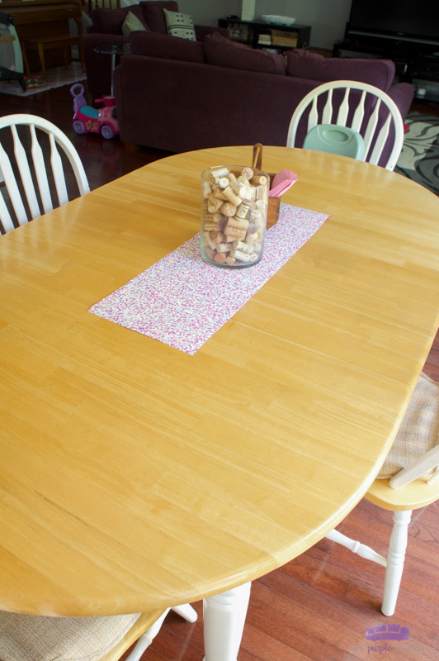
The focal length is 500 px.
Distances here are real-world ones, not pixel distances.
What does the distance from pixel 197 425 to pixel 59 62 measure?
7.00m

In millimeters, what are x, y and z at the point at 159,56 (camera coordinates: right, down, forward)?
(-423, -1932, 3523)

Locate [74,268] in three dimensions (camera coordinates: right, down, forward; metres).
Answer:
(-0.32, -0.14, 1.11)

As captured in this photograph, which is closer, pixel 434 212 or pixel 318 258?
pixel 318 258

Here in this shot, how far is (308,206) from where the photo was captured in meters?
1.45

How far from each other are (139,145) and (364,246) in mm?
3224

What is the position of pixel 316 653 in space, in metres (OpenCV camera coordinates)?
(0.23, 0.75, 1.16)

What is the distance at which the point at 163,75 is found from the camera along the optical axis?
137 inches

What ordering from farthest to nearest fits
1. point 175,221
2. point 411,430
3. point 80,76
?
point 80,76
point 175,221
point 411,430

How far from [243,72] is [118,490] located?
3.22 meters

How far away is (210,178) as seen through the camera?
1.08 metres

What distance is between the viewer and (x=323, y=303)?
105 cm

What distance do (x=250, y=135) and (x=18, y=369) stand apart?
3015mm

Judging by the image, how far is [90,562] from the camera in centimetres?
59

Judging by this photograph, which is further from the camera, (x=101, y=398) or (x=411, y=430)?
(x=411, y=430)

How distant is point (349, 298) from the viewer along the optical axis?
107 centimetres

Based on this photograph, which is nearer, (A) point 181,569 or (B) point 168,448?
(A) point 181,569

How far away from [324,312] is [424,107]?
566 centimetres

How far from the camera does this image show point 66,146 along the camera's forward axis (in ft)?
4.87

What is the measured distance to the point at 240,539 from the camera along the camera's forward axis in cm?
61

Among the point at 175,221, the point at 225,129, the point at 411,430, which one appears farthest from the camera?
the point at 225,129

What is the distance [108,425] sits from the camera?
75 centimetres

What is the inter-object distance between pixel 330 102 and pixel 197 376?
157 centimetres
